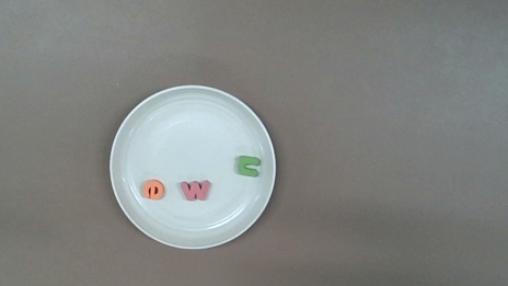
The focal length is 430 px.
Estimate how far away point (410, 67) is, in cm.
49.0
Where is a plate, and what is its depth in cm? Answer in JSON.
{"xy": [193, 166], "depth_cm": 52.5}
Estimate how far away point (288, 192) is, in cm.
53.1
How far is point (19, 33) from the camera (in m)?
0.505
